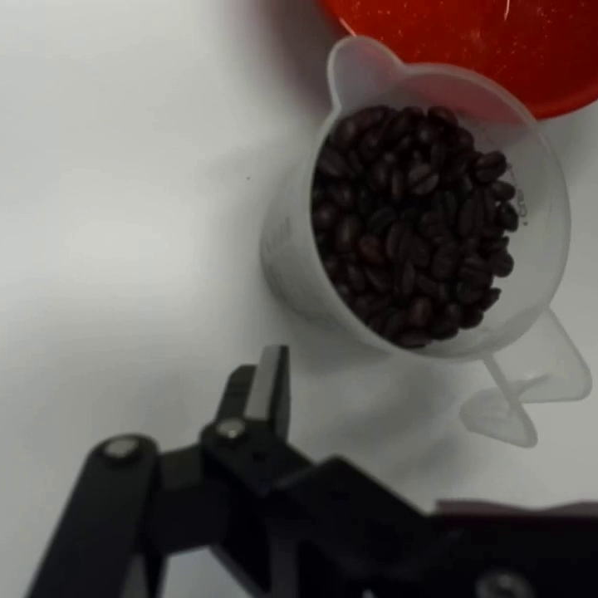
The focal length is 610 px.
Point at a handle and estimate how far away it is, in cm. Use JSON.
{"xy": [494, 416], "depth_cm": 27.0}
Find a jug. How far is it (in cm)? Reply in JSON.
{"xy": [454, 90], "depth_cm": 17.7}
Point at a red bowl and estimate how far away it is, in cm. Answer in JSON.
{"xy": [557, 48], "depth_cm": 25.7}
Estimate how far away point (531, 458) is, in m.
0.275
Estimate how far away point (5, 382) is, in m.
0.211
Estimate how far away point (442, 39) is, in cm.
27.0
